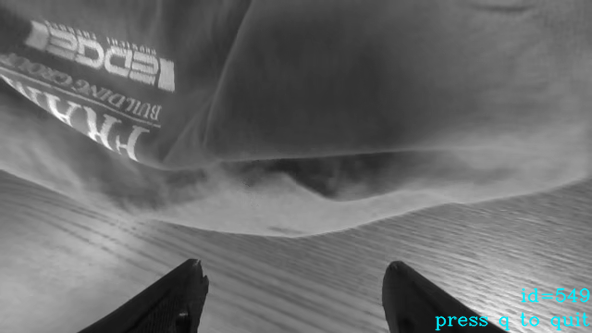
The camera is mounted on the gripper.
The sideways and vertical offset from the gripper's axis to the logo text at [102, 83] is 100 mm to the left and 46 mm up.
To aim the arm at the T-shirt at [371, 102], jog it 26 mm to the right and 49 mm up.
